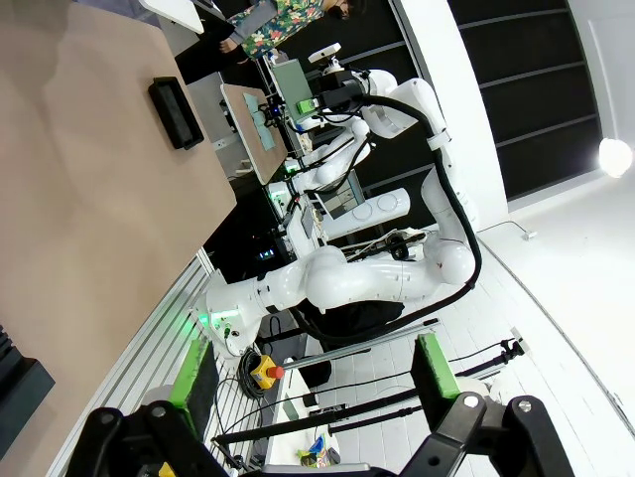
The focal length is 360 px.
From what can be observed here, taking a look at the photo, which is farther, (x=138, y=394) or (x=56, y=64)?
(x=138, y=394)

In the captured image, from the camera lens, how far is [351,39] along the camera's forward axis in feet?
13.241

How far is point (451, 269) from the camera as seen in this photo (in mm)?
810

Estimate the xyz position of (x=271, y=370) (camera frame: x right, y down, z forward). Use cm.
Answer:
(-13.6, 37.6, 102.5)

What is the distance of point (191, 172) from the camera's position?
2.666 ft

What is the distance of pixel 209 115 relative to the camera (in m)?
3.288

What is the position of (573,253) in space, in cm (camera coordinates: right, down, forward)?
(288.9, 10.9, 331.1)

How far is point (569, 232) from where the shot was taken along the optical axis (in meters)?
3.669

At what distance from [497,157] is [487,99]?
82.9 cm

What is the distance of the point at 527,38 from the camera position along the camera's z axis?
151.45 inches

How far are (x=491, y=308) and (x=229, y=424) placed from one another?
3139 mm

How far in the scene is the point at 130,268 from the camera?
496 millimetres

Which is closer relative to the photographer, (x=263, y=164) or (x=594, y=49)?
(x=263, y=164)

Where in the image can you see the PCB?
[290, 87]

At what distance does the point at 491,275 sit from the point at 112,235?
3968mm

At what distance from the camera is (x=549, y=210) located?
4.304 m

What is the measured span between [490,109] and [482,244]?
1860mm

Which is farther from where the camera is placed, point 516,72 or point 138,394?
point 516,72
